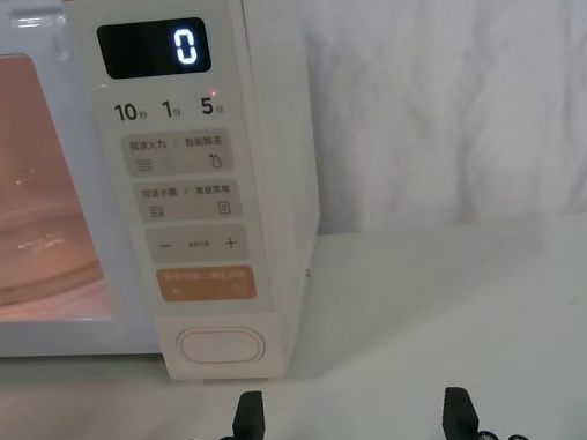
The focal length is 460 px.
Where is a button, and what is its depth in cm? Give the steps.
Location: (233, 344)
Opposite edges: (177, 345), (264, 345)
Apparent size = 264 - 177 = 87 px
Physical size ~ 5.6 cm
Distance from the camera = focal length * physical size / apparent size = 460 * 5.6 / 87 = 29.6 cm
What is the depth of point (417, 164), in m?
0.59
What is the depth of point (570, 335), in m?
0.34
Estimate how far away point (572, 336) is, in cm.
34.0
